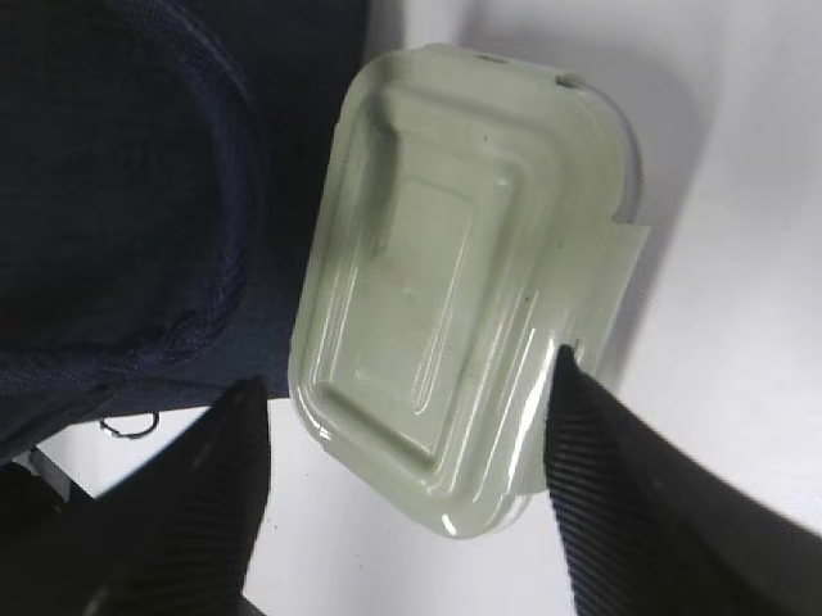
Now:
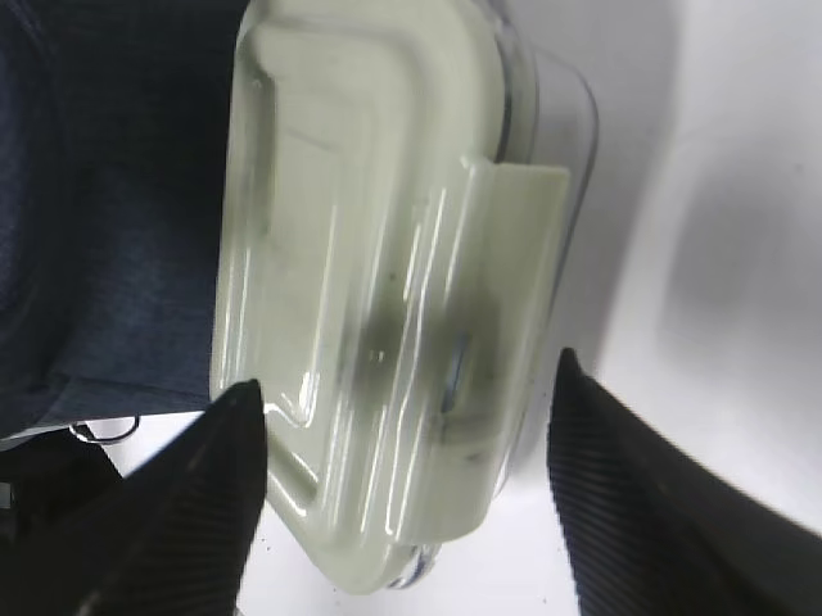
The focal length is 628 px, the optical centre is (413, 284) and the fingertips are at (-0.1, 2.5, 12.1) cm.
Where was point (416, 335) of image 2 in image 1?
[547, 343]
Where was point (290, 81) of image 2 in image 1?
[421, 139]
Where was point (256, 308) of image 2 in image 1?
[360, 316]
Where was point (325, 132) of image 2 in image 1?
[458, 185]
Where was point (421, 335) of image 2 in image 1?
[554, 343]
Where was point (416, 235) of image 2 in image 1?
[550, 269]
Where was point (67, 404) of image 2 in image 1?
[116, 402]
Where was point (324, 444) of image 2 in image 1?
[441, 426]
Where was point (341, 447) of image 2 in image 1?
[463, 427]
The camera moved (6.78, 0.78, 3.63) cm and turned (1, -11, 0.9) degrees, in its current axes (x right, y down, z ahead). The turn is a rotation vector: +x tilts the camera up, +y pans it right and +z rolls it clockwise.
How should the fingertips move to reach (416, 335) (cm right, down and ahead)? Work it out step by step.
In image 1: (547, 343)
Lens distortion: small
Without the rotation = (547, 343) rotated by (-1, 11, -0.9) degrees = (682, 355)
Parallax in x = 682 - 416 = 266 px
Pixels from centre = 682 - 413 = 269 px
Depth = (focal length * move right - pixels from centre * move ahead) / parallax = (628 * 6.78 - 269 * 3.63) / 266 = (4257.84 - 976.47) / 266 = 3281.37 / 266 = 12.3 cm
Right of the camera = (x - centre x) * depth / focal length = (416 - 413) * 12.3 / 628 = 0.1 cm
Down from the camera = (y - centre y) * depth / focal length = (335 - 284) * 12.3 / 628 = 1.0 cm
Offset = (right, down, depth) - fingertips = (0.1, 1.0, 12.3) - (-0.1, 2.5, 12.1) = (0.2, -1.5, 0.2) cm
Would closing now pinch that exact spot? maybe
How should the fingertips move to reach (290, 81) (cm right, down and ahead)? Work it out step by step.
In image 1: (421, 139)
Lens distortion: small
Without the rotation = (421, 139) rotated by (-1, 11, -0.9) degrees = (541, 147)
Parallax in x = 541 - 290 = 251 px
Pixels from centre = 541 - 413 = 128 px
Depth = (focal length * move right - pixels from centre * move ahead) / parallax = (628 * 6.78 - 128 * 3.63) / 251 = (4257.84 - 464.64) / 251 = 3793.2 / 251 = 15.1 cm
Right of the camera = (x - centre x) * depth / focal length = (290 - 413) * 15.1 / 628 = -3.0 cm
Down from the camera = (y - centre y) * depth / focal length = (81 - 284) * 15.1 / 628 = -4.9 cm
Offset = (right, down, depth) - fingertips = (-3.0, -4.9, 15.1) - (-0.1, 2.5, 12.1) = (-2.9, -7.4, 3.0) cm
Would closing now pinch that exact spot? no
